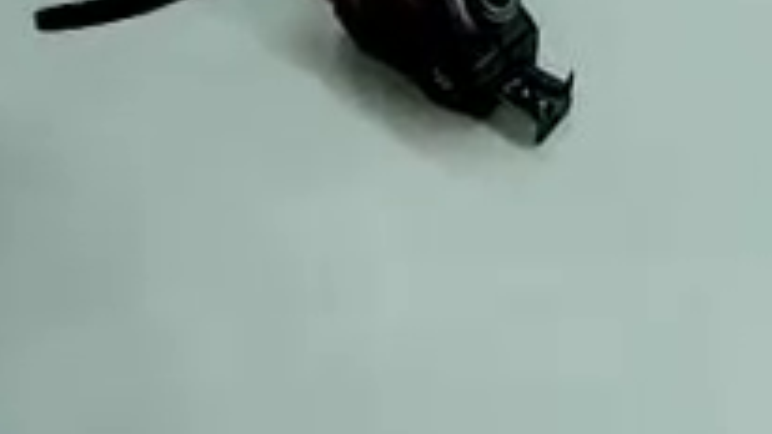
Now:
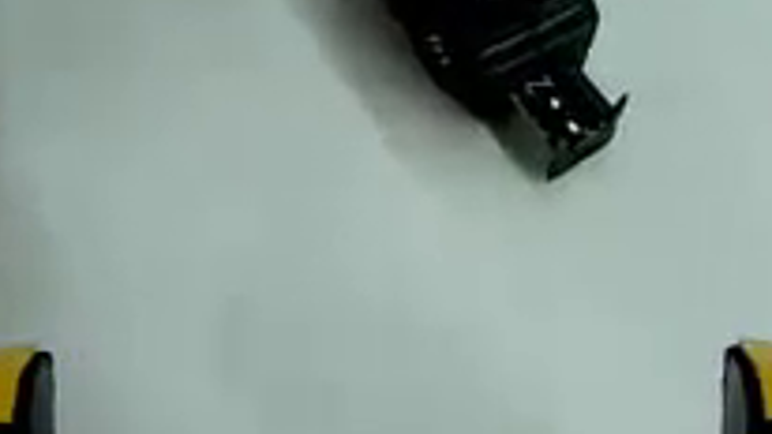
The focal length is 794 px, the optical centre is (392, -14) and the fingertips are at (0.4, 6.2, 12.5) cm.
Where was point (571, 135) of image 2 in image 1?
[545, 110]
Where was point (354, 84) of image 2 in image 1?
[377, 119]
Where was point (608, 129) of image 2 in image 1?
[567, 98]
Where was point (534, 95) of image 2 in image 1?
[511, 91]
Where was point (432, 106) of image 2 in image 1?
[439, 120]
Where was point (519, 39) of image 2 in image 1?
[493, 54]
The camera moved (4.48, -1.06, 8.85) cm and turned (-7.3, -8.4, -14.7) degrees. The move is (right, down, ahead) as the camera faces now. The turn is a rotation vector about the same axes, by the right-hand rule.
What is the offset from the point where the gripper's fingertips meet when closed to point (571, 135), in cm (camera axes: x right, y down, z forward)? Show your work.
Match in image 1: (545, 110)
Lens distortion: small
With the camera's turn undone = (545, 110) rotated by (7.3, 8.4, 14.7) degrees = (641, 62)
Shift in y = 62 - 135 = -73 px
Pixels from centre = 62 - (-14) = 76 px
Depth = (focal length * move down - pixels from centre * move ahead) / shift = (794 * (-1.06) - 76 * 8.85) / (-73) = (-841.64 - 672.6) / (-73) = -1514.24 / (-73) = 20.7 cm
Right of the camera = (x - centre x) * depth / focal length = (571 - 392) * 20.7 / 794 = 4.7 cm
Down from the camera = (y - centre y) * depth / focal length = (135 - (-14)) * 20.7 / 794 = 3.9 cm
From the fingertips = (right, down, depth) - fingertips = (4.7, 3.9, 20.7) - (0.4, 6.2, 12.5) = (4.3, -2.3, 8.2) cm
If I closed now, would that point be between the fingertips? no
